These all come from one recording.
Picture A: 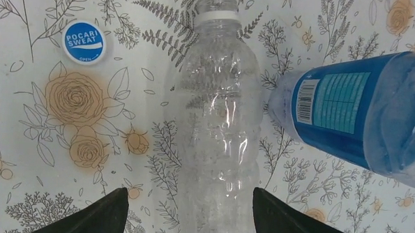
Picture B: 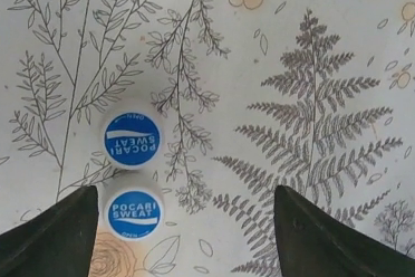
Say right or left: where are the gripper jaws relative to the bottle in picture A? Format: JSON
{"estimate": "left"}
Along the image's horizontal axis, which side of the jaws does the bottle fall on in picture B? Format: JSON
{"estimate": "left"}
